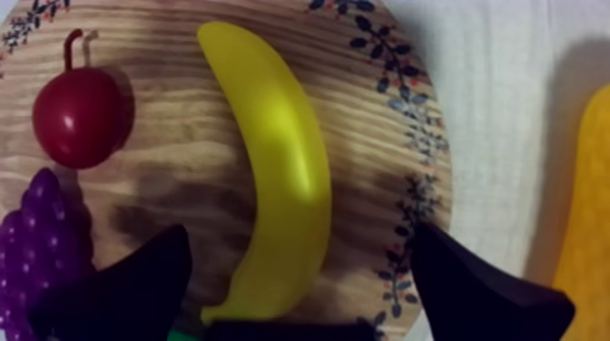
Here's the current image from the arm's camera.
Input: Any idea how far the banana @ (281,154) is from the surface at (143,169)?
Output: around 8.2 cm
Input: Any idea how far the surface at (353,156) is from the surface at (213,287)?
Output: around 10.0 cm
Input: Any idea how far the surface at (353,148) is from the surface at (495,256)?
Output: around 11.0 cm
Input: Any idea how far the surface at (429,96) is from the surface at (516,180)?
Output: around 7.7 cm
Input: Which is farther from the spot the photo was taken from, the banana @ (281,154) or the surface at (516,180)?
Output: the surface at (516,180)
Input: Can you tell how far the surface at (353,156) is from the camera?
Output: around 16.3 cm
